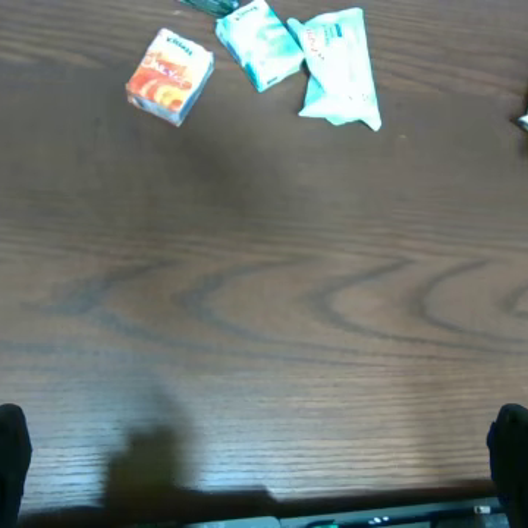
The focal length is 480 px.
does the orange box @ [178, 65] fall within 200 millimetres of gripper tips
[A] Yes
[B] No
[B] No
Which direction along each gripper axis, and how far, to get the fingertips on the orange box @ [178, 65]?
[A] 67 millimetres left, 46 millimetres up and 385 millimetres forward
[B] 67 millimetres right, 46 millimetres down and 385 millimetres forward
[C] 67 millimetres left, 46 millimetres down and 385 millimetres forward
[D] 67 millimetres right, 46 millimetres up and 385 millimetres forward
[A] 67 millimetres left, 46 millimetres up and 385 millimetres forward
